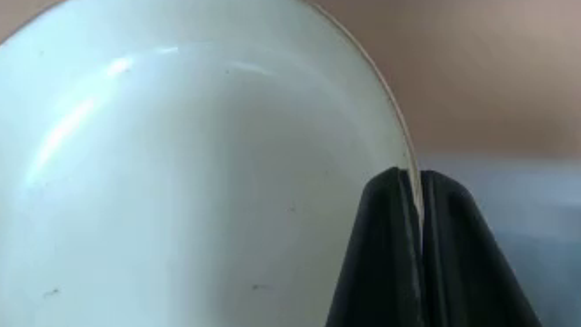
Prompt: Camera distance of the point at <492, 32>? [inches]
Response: approximately 7.7 in

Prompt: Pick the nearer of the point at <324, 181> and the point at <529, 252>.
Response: the point at <324, 181>

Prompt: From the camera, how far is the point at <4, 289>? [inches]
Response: approximately 7.5 in

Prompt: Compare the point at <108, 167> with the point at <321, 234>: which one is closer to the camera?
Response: the point at <321, 234>

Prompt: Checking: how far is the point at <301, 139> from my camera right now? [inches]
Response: approximately 6.7 in

